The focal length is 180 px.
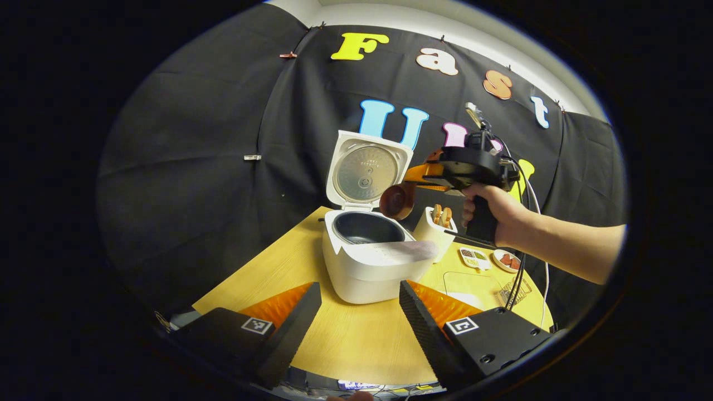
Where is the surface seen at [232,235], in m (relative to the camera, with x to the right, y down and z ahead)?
(-0.665, 0.185, 0.772)

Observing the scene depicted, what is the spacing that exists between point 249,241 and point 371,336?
0.936 metres

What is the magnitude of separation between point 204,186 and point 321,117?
0.658 m

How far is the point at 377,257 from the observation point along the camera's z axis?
0.306 metres

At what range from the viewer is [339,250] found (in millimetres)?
328

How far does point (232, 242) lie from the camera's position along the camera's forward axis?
2.571 ft

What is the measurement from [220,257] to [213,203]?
13.47 inches

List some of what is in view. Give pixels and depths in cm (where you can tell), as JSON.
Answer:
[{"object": "tabletop", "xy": [345, 340]}, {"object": "open rice cooker", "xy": [370, 262], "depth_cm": 29.3}]

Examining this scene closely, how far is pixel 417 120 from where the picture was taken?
0.732 metres

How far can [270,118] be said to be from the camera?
2.451ft

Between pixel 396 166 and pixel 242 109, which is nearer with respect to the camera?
pixel 396 166

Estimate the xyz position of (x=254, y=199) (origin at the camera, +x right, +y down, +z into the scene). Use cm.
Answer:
(-57.3, -3.6, 89.0)

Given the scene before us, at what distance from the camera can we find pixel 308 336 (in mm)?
245

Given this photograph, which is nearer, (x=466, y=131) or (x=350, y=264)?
(x=350, y=264)

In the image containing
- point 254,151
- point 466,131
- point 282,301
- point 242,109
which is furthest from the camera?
point 254,151

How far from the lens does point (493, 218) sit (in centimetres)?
19.0

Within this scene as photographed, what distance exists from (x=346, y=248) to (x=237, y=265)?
3.024ft

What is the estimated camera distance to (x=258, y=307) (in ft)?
0.294
